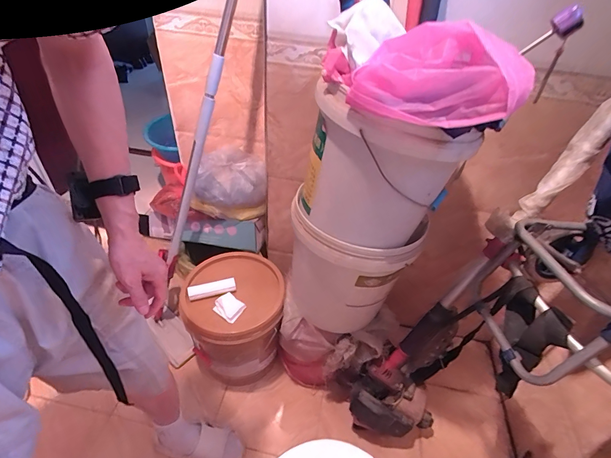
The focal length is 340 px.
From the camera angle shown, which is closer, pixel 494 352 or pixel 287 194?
pixel 287 194

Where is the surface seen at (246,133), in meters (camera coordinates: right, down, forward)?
(-0.202, -0.328, 1.161)

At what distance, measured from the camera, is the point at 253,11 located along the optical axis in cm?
91.8

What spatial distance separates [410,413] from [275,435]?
1.398ft

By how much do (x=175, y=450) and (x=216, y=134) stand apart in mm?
997

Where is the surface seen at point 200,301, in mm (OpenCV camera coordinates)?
(-295, 203, 950)

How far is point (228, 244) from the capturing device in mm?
1195

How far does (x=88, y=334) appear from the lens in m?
0.494

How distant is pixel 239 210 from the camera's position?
3.674 ft

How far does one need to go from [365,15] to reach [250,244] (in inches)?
31.45

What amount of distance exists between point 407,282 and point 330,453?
0.673 meters

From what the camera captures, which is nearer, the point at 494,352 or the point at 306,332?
the point at 306,332

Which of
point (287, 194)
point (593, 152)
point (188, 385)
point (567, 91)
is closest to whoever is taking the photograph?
point (593, 152)

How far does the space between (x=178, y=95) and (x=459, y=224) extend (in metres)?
0.981

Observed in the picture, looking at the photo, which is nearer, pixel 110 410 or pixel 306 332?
pixel 306 332

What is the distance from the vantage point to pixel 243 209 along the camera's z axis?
1122 millimetres

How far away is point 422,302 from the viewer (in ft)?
3.708

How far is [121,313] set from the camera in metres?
0.575

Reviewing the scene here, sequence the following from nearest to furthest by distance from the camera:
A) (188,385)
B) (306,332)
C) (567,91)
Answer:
(567,91)
(306,332)
(188,385)

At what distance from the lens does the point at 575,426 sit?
0.794 metres

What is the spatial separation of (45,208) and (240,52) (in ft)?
2.443

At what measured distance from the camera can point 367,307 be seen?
33.21 inches

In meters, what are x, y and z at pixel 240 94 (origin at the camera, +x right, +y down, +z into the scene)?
(-0.204, -0.420, 1.053)
